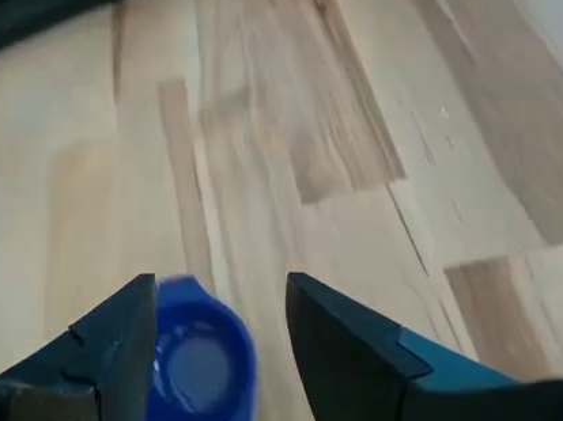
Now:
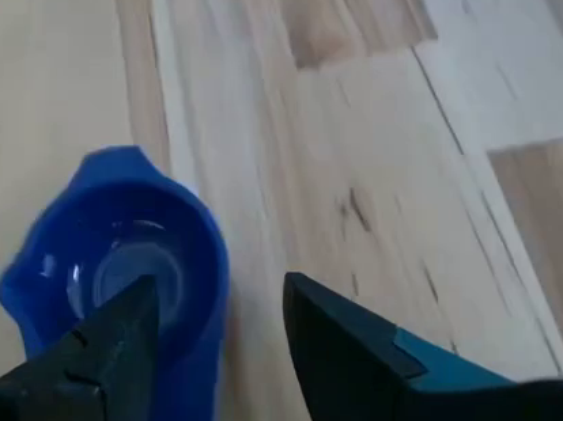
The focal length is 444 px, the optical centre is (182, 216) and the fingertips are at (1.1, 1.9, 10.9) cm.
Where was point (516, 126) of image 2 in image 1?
[465, 246]
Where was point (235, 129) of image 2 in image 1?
[258, 252]
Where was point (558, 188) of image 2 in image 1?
[497, 296]
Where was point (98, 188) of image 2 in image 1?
[164, 309]
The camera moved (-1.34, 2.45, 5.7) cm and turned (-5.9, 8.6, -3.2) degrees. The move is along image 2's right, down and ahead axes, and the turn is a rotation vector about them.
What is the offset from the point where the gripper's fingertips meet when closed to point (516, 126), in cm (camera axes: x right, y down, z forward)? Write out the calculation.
In image 1: (465, 246)
Lens distortion: small
Without the rotation = (465, 246) rotated by (5.9, -8.6, 3.2) degrees = (378, 212)
Shift in x = 378 - 516 = -138 px
Pixels from centre = 378 - 182 = 196 px
Depth = (focal length · move right - pixels from centre · move ahead) / shift = (444 · (-1.34) - 196 · 5.7) / (-138) = (-594.96 - 1117.2) / (-138) = -1712.16 / (-138) = 12.4 cm
Right of the camera = (x - centre x) · depth / focal length = (516 - 182) · 12.4 / 444 = 9.3 cm
Down from the camera = (y - centre y) · depth / focal length = (126 - 216) · 12.4 / 444 = -2.5 cm
From the fingertips = (right, down, depth) - fingertips = (9.3, -2.5, 12.4) - (1.1, 1.9, 10.9) = (8.2, -4.4, 1.5) cm
Is that point where the fingertips would close? no
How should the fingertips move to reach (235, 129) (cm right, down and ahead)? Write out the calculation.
In image 1: (258, 252)
Lens distortion: small
Without the rotation = (258, 252) rotated by (5.9, -8.6, 3.2) degrees = (190, 208)
Shift in y = 208 - 129 = 79 px
Pixels from centre = 208 - 216 = -8 px
Depth = (focal length · move down - pixels from centre · move ahead) / shift = (444 · 2.45 - (-8) · 5.7) / 79 = (1087.8 - (-45.6)) / 79 = 1133.4 / 79 = 14.3 cm
Right of the camera = (x - centre x) · depth / focal length = (235 - 182) · 14.3 / 444 = 1.7 cm
Down from the camera = (y - centre y) · depth / focal length = (129 - 216) · 14.3 / 444 = -2.8 cm
From the fingertips = (right, down, depth) - fingertips = (1.7, -2.8, 14.3) - (1.1, 1.9, 10.9) = (0.6, -4.7, 3.4) cm
Is that point where the fingertips would close? no
